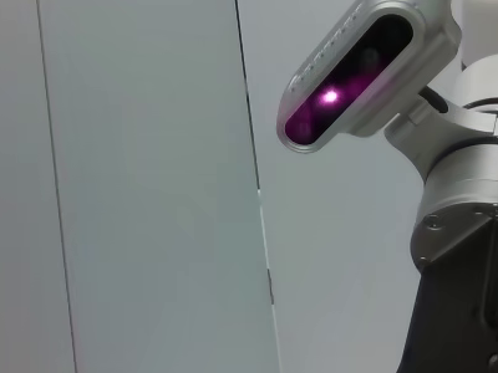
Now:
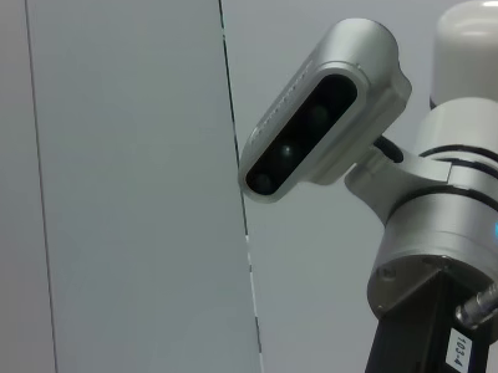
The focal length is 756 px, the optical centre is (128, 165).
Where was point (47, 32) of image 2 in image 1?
out of view
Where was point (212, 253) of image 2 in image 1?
[227, 207]
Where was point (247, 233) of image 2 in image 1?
[261, 186]
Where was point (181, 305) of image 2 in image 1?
[196, 259]
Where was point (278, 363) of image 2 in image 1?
[293, 316]
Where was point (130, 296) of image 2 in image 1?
[146, 251]
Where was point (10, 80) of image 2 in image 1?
[22, 32]
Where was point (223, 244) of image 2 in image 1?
[238, 198]
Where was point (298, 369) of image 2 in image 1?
[313, 322]
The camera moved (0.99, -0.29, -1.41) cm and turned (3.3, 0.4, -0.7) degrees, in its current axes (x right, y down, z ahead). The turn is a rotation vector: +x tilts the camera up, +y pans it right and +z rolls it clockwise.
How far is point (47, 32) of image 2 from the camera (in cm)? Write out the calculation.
In image 1: out of view, so can't triangulate
Depth by eye ≈ 73.5 cm
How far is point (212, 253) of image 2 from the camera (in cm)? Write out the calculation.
In image 1: (227, 207)
Lens distortion: small
Corrected for the turn = (227, 207) rotated by (-3.3, -0.4, 0.7) degrees = (221, 252)
Parallax in x = 221 - 212 = 9 px, too small to triangulate
Depth by eye ≈ 93.5 cm
